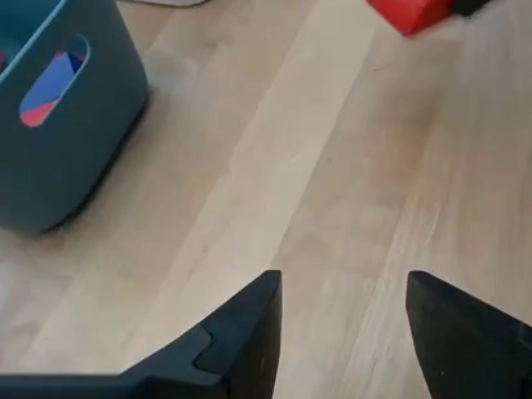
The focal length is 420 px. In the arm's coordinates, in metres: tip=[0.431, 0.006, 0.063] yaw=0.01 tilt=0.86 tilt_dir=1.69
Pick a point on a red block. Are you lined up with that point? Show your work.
Red block: pixel (412, 5)
Going straight down, the gripper lands at: (350, 350)
Gap right in the image ≈ 0.030 m
Gap up in the image ≈ 0.101 m
Image right, in the arm's axes = (cos(yaw), sin(yaw)) = (cos(0.01), sin(0.01)) = (1.000, 0.010)
Image up, in the arm's axes = (-sin(yaw), cos(yaw)) = (-0.010, 1.000)
Move = gap right · image right + gap up · image up = 0.030 · (1.000, 0.010) + 0.101 · (-0.010, 1.000) = (0.029, 0.101) m
Goal = tip + move = (0.431, 0.006) + (0.029, 0.101) = (0.460, 0.107) m
Distance to move = √(0.029² + 0.101²) = 0.105 m
Lined up (within 0.02 m)? 0.105 ≥ 0.02, so no
